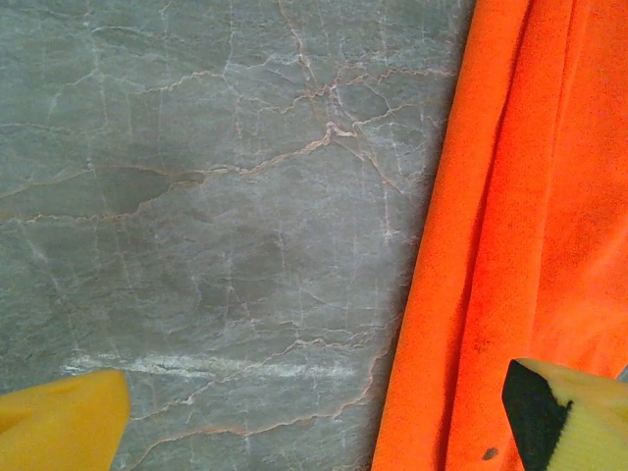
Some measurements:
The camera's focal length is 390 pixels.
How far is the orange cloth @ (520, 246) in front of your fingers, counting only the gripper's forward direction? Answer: 8.9 cm
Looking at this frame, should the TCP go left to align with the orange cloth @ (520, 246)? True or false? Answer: false
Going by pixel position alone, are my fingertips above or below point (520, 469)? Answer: above
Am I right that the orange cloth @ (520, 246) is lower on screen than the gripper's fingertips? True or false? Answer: false
